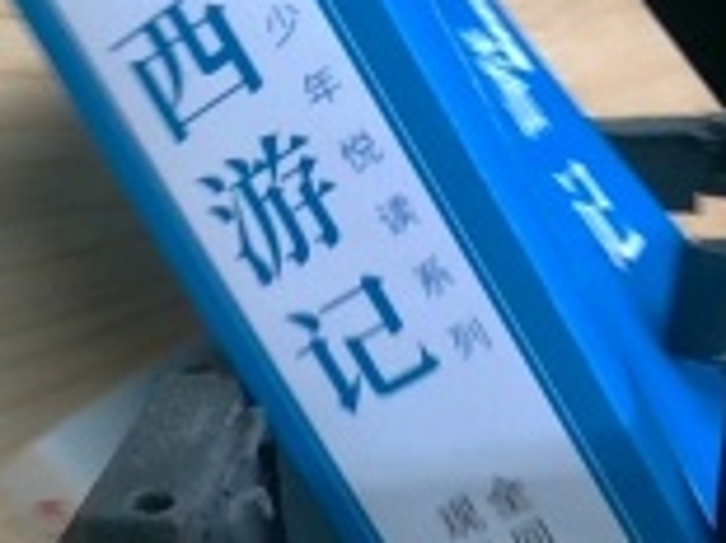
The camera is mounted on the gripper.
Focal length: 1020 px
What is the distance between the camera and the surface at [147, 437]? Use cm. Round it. Roughly 8 centimeters.
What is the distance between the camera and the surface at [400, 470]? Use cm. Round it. Roughly 9 centimeters.
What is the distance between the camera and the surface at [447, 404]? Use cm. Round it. Roughly 9 centimeters.
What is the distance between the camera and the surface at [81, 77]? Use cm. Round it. Roughly 9 centimeters.
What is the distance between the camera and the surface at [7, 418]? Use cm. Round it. Roughly 15 centimeters.
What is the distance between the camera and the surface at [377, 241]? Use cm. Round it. Roughly 9 centimeters.
